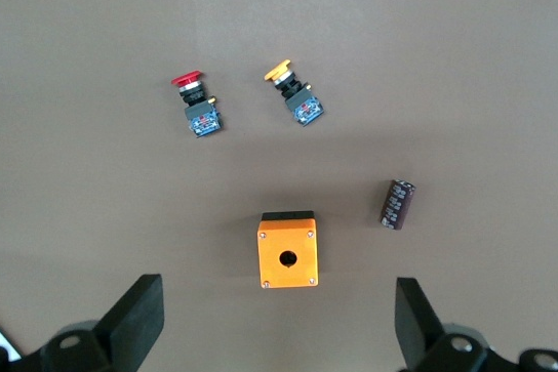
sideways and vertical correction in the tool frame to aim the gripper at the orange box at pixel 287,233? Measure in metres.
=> left 0.013 m, then down 0.089 m
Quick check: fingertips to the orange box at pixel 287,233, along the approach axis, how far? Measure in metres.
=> 0.317 m
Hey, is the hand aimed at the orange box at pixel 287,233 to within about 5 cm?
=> no
